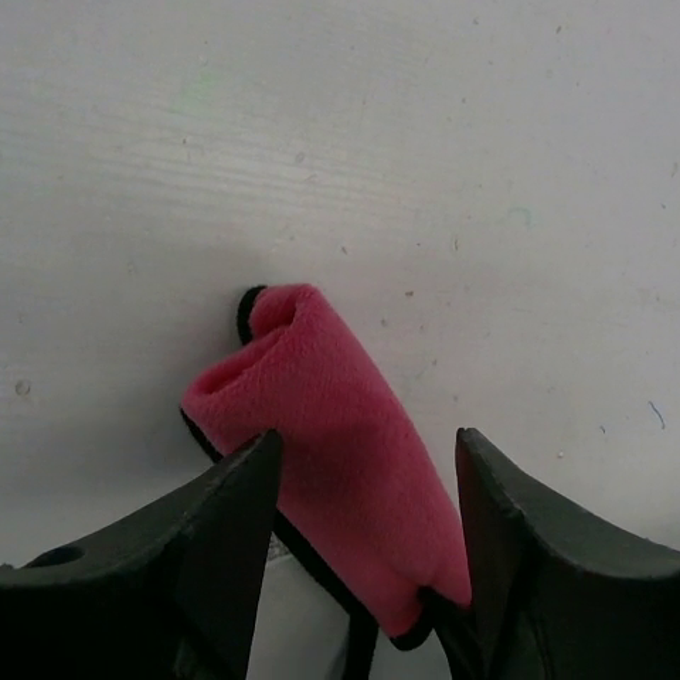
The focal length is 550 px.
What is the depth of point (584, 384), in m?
0.280
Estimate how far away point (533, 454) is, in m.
0.270
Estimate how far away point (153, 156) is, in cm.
17.0
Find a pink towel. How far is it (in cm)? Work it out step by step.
Location: (364, 495)
Edges: (284, 514), (403, 409)
Span in pixels = sqrt((403 - 284)^2 + (514 - 409)^2) = 159 px
Physical span ≈ 5.3 cm
Distance from the camera = focal length * physical span / span in pixels = 550 * 5.3 / 159 = 18.3 cm
